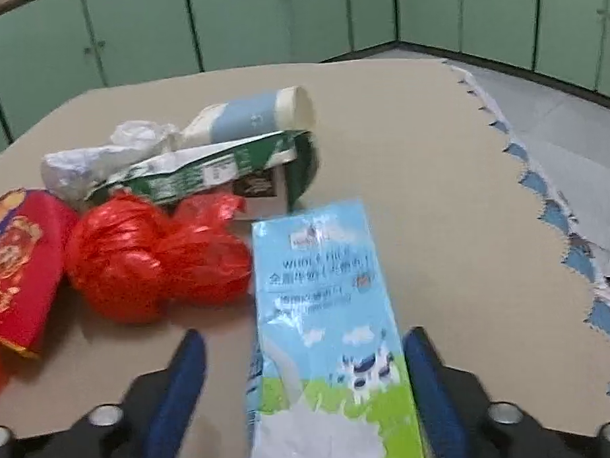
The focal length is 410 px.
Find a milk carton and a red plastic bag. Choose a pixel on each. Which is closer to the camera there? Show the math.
Milk carton: pixel (335, 434), depth ≈ 8.7 cm
Red plastic bag: pixel (133, 259), depth ≈ 16.4 cm
Comparison: 8.7 < 16.4
Answer: milk carton
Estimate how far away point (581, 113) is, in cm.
149.5
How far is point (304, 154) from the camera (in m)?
0.210
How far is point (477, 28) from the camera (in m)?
1.929
